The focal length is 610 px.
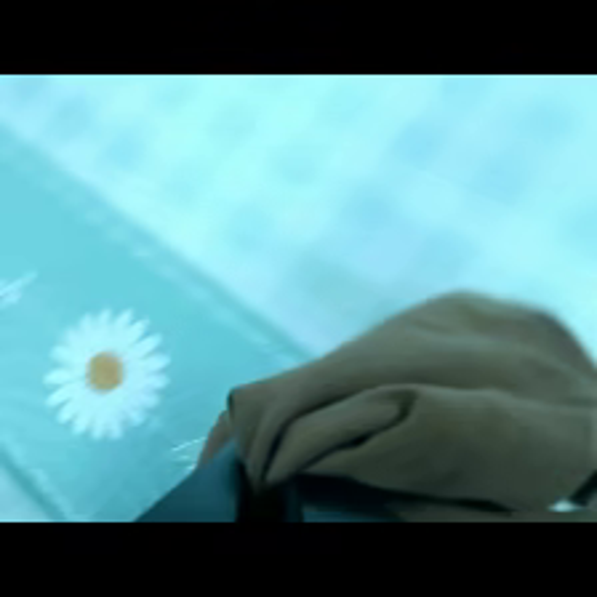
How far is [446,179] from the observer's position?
1.618 feet

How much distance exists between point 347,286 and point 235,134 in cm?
17.6

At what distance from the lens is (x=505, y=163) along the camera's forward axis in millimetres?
485

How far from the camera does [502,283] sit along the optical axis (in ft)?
1.505

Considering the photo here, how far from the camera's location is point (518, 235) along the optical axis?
46.8 centimetres

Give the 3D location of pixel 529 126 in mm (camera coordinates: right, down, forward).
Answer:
(216, -164, 491)

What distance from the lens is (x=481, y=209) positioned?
0.480 m

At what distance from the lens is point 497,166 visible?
1.593 ft

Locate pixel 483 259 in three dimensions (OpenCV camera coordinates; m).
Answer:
(0.172, -0.055, 0.469)

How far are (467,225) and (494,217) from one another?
0.021 metres

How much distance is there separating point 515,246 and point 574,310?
0.209 feet

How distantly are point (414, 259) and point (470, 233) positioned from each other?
0.047 meters

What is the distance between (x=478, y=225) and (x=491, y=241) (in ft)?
0.055

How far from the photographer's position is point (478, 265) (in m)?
0.469

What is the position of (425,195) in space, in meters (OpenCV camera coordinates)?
(0.134, -0.110, 0.494)

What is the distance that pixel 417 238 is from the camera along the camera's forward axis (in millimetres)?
486

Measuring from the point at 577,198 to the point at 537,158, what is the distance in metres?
0.046

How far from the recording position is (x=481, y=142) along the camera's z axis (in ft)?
1.623
